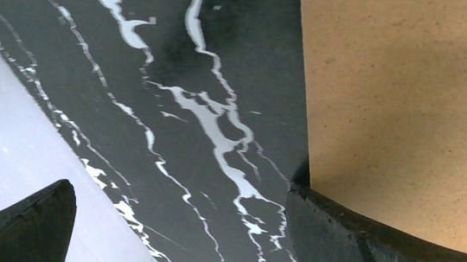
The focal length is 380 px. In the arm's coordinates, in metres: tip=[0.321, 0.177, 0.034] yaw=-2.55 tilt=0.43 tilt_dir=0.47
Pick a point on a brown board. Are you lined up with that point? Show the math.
Brown board: at (431, 4)
Where the gripper would land: (197, 155)
Error right in the picture ≈ 0.056 m
Error up in the picture ≈ 0.083 m
Picture right, in the arm's axes = (cos(yaw), sin(yaw)) = (cos(-2.55), sin(-2.55)) = (-0.830, -0.558)
Picture up, in the arm's axes = (-sin(yaw), cos(yaw)) = (0.558, -0.830)
Move = error right × picture right + error up × picture up = 0.056 × (-0.830, -0.558) + 0.083 × (0.558, -0.830) = (0.000, -0.100) m
Goal = tip + move = (0.321, 0.177) + (0.000, -0.100) = (0.321, 0.077) m
Distance to move = √(0.000² + (-0.100)²) = 0.100 m
Lined up (within 0.02 m)? 0.100 ≥ 0.02, so no
